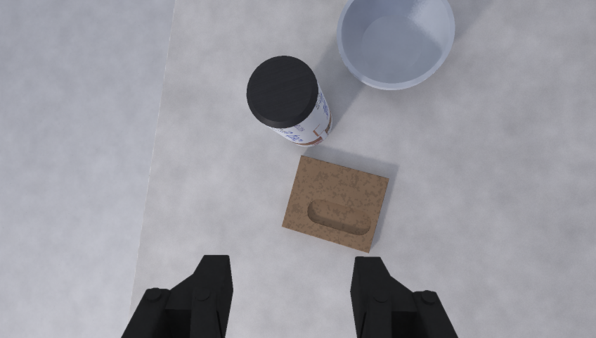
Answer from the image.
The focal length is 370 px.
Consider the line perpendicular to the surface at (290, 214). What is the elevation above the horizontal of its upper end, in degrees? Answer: 90°
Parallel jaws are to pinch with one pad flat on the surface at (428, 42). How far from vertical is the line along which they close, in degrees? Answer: 36°
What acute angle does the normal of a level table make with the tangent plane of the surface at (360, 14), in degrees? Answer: 41°
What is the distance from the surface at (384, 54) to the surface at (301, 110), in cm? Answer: 16.4cm
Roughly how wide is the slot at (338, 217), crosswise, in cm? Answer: 2.5cm
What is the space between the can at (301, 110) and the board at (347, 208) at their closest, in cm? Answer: 0.9cm
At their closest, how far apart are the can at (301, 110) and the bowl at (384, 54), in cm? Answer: 3.6cm
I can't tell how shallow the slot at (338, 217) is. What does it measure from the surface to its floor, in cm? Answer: 0.4cm
